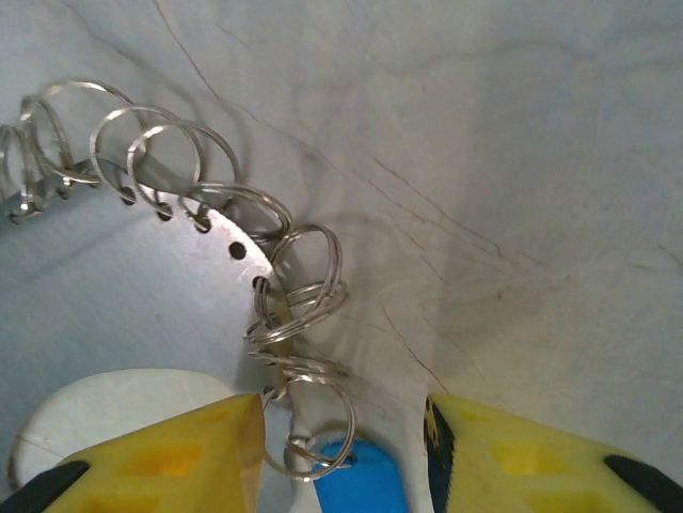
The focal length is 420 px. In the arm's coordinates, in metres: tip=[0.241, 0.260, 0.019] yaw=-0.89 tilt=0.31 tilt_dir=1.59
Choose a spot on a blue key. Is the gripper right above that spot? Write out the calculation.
Blue key: at (368, 486)
Spot straight below the gripper: (352, 394)
Gap right in the image ~ 0.005 m
Gap up in the image ~ -0.024 m
Image right, in the arm's axes = (cos(yaw), sin(yaw)) = (cos(-0.89), sin(-0.89)) = (0.629, -0.777)
Image up, in the arm's axes = (-sin(yaw), cos(yaw)) = (0.777, 0.629)
Move = gap right * image right + gap up * image up = 0.005 * (0.629, -0.777) + (-0.024) * (0.777, 0.629) = (-0.016, -0.019) m
Target = tip + move = (0.241, 0.260) + (-0.016, -0.019) = (0.225, 0.241) m
Length of the move = sqrt((-0.016)**2 + (-0.019)**2) = 0.025 m
Lined up (within 0.02 m)? 0.025 >= 0.02, so no
